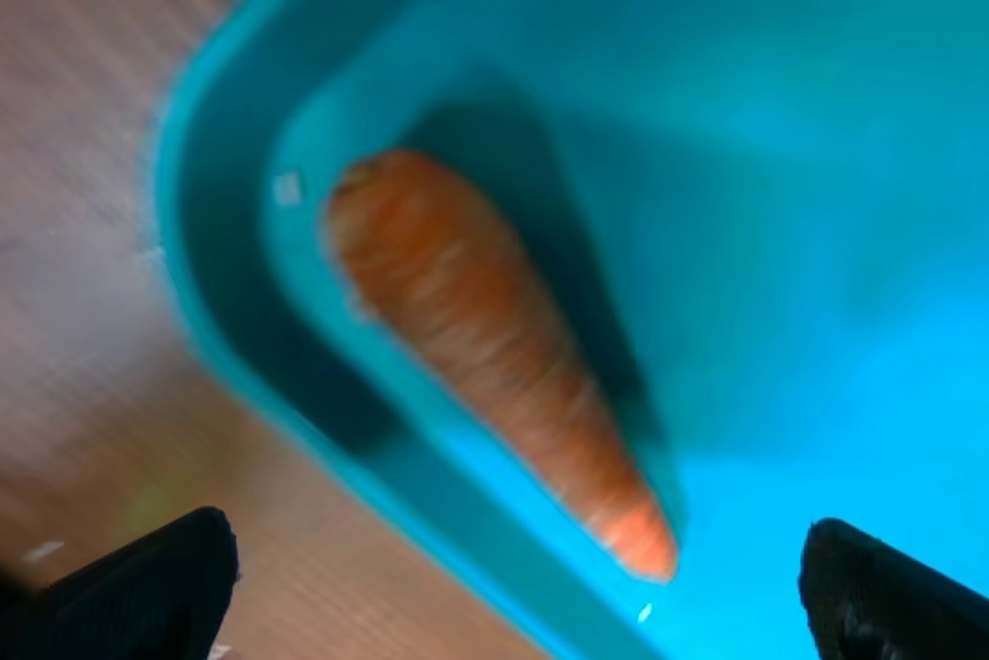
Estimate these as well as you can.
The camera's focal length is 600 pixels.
Left or right of the gripper: the small orange carrot?
A: right
B: left
Answer:
B
How far do you have to raise or lower the gripper, in its own frame, to point straight at the small orange carrot?
A: 0.044 meters down
B: 0.044 meters up
Answer:
B
How far ahead, along the approach direction, is the small orange carrot from the gripper fingers?
Answer:
0.014 meters
